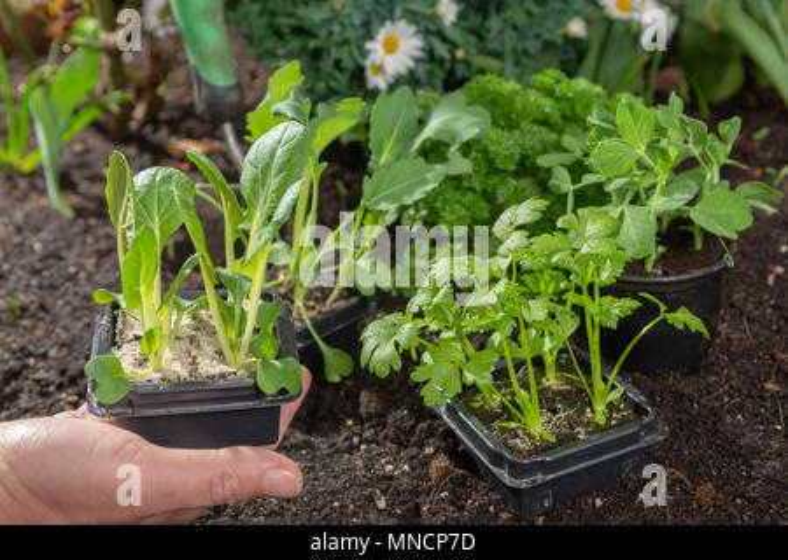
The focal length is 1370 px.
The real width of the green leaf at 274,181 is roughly 3 cm.
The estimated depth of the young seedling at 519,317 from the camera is 70 cm.
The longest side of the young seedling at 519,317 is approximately 17 cm.
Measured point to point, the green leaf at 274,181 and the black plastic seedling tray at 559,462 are 21 cm apart.
